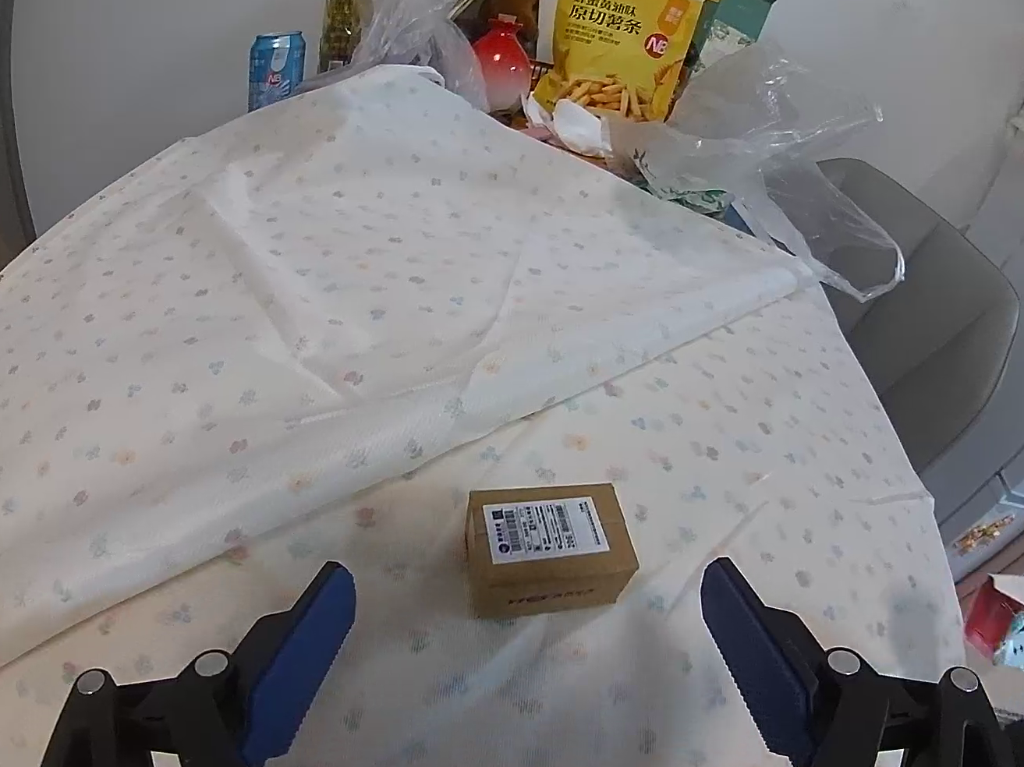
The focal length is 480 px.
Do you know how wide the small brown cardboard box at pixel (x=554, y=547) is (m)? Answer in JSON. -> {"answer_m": 0.047}
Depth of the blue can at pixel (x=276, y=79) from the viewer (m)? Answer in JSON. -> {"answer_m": 0.360}
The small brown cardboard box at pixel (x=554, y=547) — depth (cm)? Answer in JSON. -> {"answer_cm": 13.0}
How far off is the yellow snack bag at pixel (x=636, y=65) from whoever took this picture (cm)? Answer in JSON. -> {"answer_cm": 47.5}
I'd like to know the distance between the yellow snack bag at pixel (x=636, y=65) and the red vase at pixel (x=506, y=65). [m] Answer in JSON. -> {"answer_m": 0.169}
